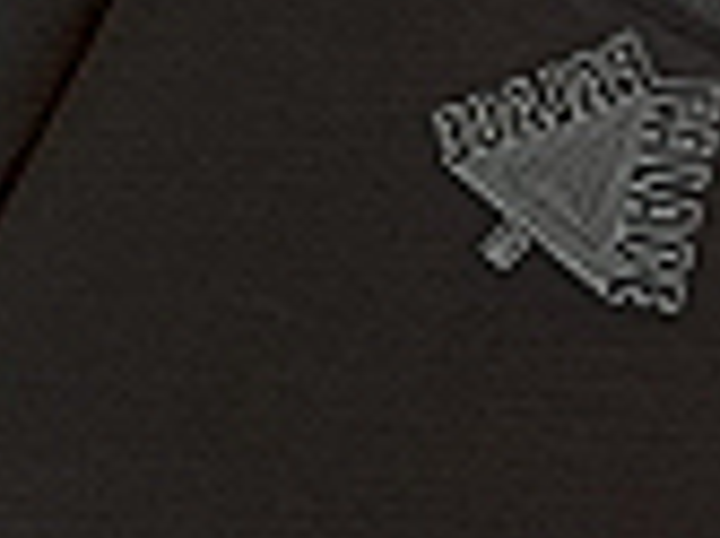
<question>how far is the little grey triangular logo at column 585, row 169 from pixel column 481, row 351 in real life
In centimetres, please.</question>
<answer>They're about 5.3cm apart.</answer>
<question>Camera-to-pixel column 333, row 229 range, in centimetres?</question>
<answer>Looks like 23.1cm.</answer>
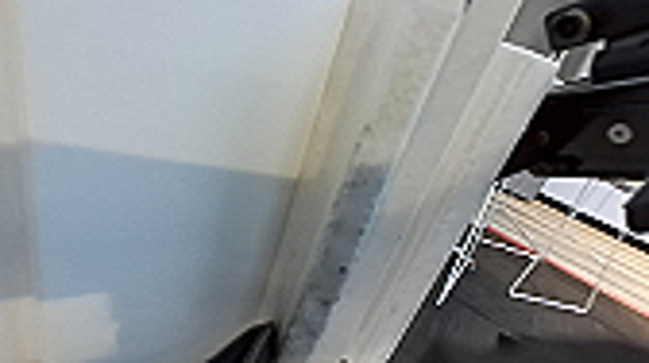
<question>Camera-to-pixel column 565, row 264 range, in centimetres?</question>
<answer>Looks like 239.9cm.</answer>
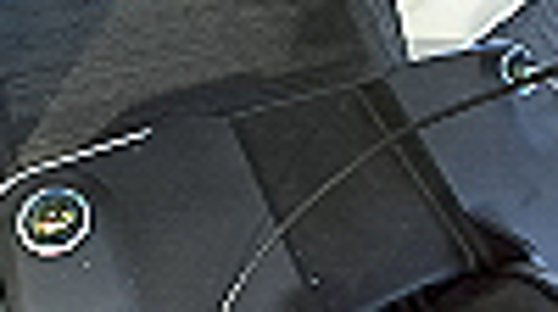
<question>Camera-to-pixel column 119, row 264 range, in centimetres?</question>
<answer>Looks like 41.7cm.</answer>
